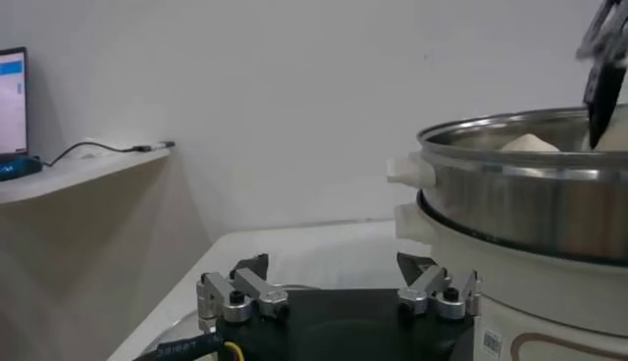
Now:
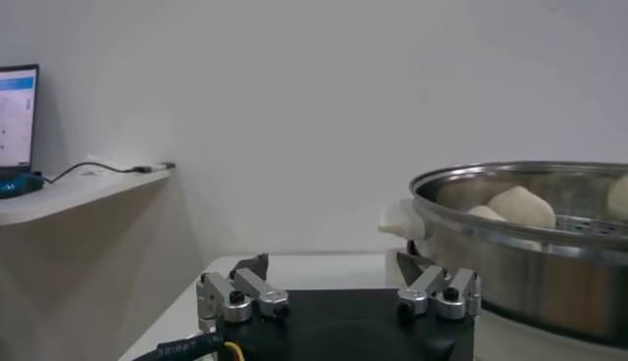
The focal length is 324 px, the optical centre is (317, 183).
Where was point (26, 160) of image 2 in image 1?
[23, 146]
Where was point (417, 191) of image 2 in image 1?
[426, 140]
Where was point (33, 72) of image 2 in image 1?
[21, 55]
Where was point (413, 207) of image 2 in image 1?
[422, 157]
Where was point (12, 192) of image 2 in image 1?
[10, 175]
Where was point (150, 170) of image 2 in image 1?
[149, 149]
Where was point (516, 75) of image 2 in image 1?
[518, 28]
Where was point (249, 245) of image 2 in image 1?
[256, 220]
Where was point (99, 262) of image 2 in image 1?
[106, 246]
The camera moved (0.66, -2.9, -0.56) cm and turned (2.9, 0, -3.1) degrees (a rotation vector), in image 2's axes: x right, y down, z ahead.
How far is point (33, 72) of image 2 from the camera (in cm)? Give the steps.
Match in image 1: (21, 55)
Lens distortion: small
With the camera's turn undone = (21, 55) rotated by (-2.9, 0, 3.1) degrees = (34, 58)
Disparity in y = 58 - 72 = -14 px
Pixels from centre = 58 - 183 = -125 px
Depth = (focal length · move down - pixels from centre · move ahead) / disparity = (324 · (-2.9) - (-125) · (-0.56)) / (-14) = (-939.6 - 70) / (-14) = -1009.6 / (-14) = 72.1 cm
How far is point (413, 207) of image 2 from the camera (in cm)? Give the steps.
Match in image 1: (422, 157)
Lens distortion: small
With the camera's turn undone = (422, 157) rotated by (-2.9, 0, 3.1) degrees = (423, 179)
Disparity in y = 179 - 207 = -28 px
Pixels from centre = 179 - 183 = -4 px
Depth = (focal length · move down - pixels from centre · move ahead) / disparity = (324 · (-2.9) - (-4) · (-0.56)) / (-28) = (-939.6 - 2.24) / (-28) = -941.84 / (-28) = 33.6 cm
